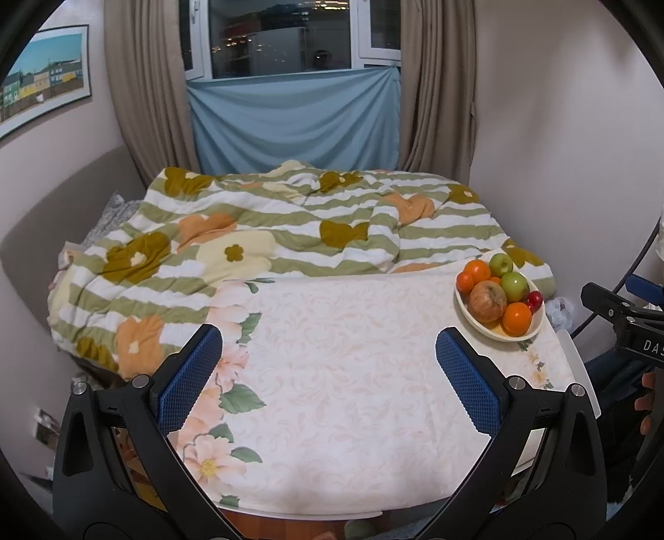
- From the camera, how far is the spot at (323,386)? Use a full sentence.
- The distance from the camera to the spot at (323,386) is 12.8 in.
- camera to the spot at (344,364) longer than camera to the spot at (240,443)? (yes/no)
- Yes.
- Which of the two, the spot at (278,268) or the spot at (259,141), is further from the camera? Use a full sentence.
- Of the spot at (278,268) and the spot at (259,141), the one farther from the camera is the spot at (259,141).
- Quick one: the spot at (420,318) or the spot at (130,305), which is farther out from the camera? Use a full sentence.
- Seen from the camera, of the spot at (130,305) and the spot at (420,318) the further one is the spot at (130,305).
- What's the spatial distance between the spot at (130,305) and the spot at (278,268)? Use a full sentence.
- The segment joining the spot at (130,305) and the spot at (278,268) has a length of 21.3 in.
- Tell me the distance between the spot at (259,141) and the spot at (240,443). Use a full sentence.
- As the crow flies, the spot at (259,141) to the spot at (240,443) is 61.9 in.
